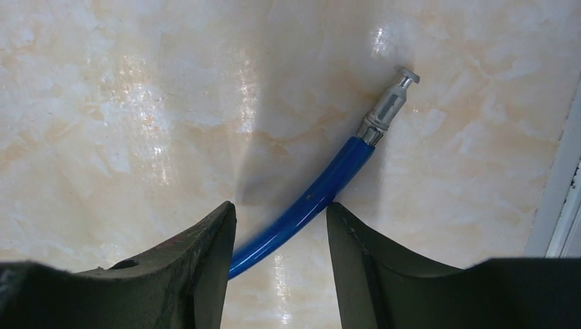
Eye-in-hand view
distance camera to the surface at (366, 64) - 12.0 cm
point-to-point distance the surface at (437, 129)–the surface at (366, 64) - 4.2 cm
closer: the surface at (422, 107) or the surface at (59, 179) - the surface at (422, 107)
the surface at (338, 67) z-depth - 12.2 cm
